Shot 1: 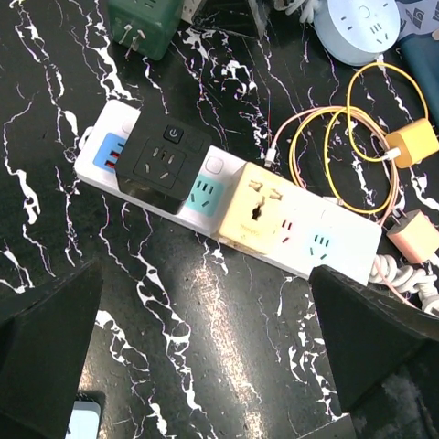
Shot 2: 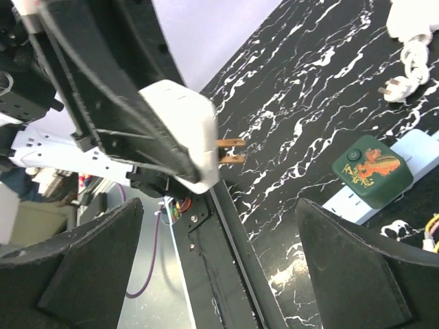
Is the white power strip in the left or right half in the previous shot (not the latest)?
right

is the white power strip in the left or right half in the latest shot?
right

